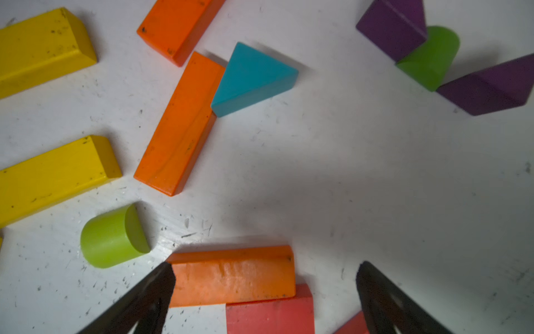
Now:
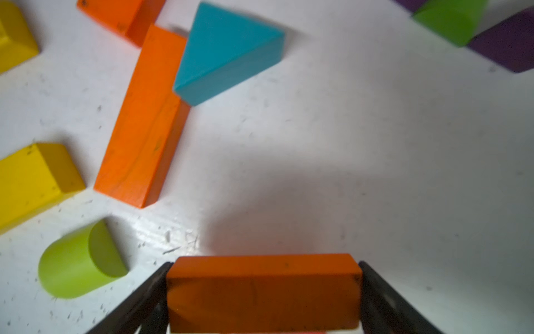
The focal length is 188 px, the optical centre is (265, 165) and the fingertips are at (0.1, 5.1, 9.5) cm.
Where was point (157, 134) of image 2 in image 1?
[191, 137]
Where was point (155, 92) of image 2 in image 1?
[192, 104]
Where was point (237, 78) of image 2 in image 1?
[257, 99]
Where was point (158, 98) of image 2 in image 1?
[194, 109]
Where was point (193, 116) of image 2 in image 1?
[218, 125]
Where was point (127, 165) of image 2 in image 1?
[163, 159]
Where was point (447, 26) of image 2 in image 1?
[422, 75]
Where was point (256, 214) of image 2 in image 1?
[262, 210]
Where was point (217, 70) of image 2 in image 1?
[246, 94]
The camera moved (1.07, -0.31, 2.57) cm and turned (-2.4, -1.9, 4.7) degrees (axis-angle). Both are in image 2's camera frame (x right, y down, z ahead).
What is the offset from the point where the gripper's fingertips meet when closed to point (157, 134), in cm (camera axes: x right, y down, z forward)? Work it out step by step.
In image 1: (191, 137)
Lens distortion: small
With the camera's turn undone = (191, 137) rotated by (2.4, 1.9, -4.7) degrees = (195, 135)
Shift in x = 195 - 157 = 38 px
Pixels from centre = 195 - 265 = -70 px
Depth = (focal length × move right - pixels from centre × move ahead) / shift = (188 × 1.07 - (-70) × 2.57) / 38 = (201.16 - (-179.9)) / 38 = 381.06 / 38 = 10.0 cm
Right of the camera = (x - centre x) × depth / focal length = (157 - 265) × 10.0 / 188 = -5.7 cm
Down from the camera = (y - centre y) × depth / focal length = (134 - 165) × 10.0 / 188 = -1.6 cm
Offset = (right, down, depth) - fingertips = (-5.7, -1.6, 10.0) - (0.1, 5.1, 9.5) = (-5.8, -6.7, 0.5) cm
Between the fingers? no
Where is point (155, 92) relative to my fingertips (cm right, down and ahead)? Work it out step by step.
In image 1: (192, 104)
Lens distortion: small
With the camera's turn undone = (192, 104) rotated by (2.4, 1.9, -4.7) degrees = (193, 102)
Shift in x = 193 - 155 = 38 px
Pixels from centre = 193 - 265 = -72 px
Depth = (focal length × move right - pixels from centre × move ahead) / shift = (188 × 1.07 - (-72) × 2.57) / 38 = (201.16 - (-185.04)) / 38 = 386.2 / 38 = 10.2 cm
Right of the camera ≈ -6.0 cm
Down from the camera ≈ -3.7 cm
Offset = (right, down, depth) - fingertips = (-6.0, -3.7, 10.2) - (0.1, 5.1, 9.5) = (-6.1, -8.8, 0.7) cm
Between the fingers? no
